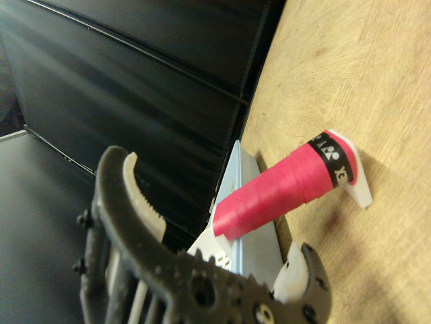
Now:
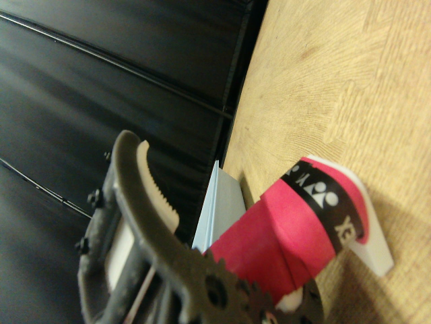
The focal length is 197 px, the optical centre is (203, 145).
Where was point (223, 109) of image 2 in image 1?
[240, 96]
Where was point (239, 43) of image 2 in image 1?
[260, 32]
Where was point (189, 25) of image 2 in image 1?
[213, 14]
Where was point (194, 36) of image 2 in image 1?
[217, 24]
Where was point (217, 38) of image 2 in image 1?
[239, 27]
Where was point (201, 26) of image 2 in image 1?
[224, 15]
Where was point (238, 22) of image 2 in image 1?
[260, 12]
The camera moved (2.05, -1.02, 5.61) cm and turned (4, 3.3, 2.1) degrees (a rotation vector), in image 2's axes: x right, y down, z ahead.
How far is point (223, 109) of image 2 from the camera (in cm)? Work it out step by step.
Match in image 1: (240, 96)
Lens distortion: small
Corrected for the turn = (240, 96) rotated by (-4, -3.3, -2.1) degrees = (226, 110)
Disparity in x = 226 - 223 = 3 px, too small to triangulate
Depth ≈ 60.2 cm
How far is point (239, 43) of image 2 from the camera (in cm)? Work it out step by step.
Match in image 1: (260, 32)
Lens distortion: small
Corrected for the turn = (260, 32) rotated by (-4, -3.3, -2.1) degrees = (242, 49)
Disparity in y = 49 - 43 = 6 px, too small to triangulate
Depth ≈ 53.8 cm
